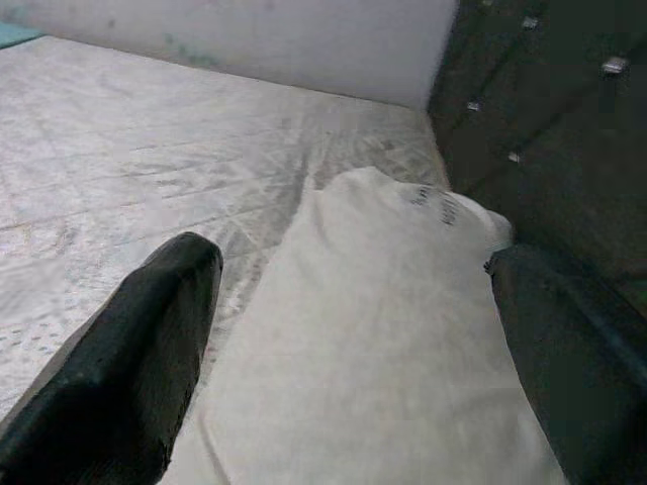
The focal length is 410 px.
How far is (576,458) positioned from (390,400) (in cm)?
25.0

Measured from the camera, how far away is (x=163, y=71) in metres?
1.20

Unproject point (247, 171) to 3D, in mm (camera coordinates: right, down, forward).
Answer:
(-160, -140, 838)

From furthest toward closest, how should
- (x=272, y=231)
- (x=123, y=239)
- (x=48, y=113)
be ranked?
(x=48, y=113) → (x=272, y=231) → (x=123, y=239)

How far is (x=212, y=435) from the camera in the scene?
1.007 feet

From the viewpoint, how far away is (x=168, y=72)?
1205mm

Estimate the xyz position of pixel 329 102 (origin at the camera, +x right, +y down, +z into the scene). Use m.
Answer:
(0.009, -0.399, 1.193)

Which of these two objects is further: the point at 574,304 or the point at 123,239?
the point at 123,239

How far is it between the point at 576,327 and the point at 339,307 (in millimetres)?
313

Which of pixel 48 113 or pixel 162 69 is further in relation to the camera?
pixel 162 69

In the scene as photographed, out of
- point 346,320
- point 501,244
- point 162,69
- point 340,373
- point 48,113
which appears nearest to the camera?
point 340,373

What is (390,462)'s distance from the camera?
277 millimetres

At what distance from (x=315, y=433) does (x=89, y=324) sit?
26.0cm

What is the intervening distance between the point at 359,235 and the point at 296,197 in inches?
13.54

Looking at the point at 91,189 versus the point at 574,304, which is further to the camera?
the point at 91,189

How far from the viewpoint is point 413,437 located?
0.29 m

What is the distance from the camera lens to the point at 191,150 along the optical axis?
0.87 meters

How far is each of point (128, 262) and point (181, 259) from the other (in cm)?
57.1

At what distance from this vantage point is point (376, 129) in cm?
108.8

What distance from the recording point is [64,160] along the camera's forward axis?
767mm

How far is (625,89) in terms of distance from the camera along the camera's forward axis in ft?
1.42

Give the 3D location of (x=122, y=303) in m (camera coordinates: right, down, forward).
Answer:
(-0.033, 0.010, 0.067)

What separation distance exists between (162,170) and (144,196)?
0.313 feet
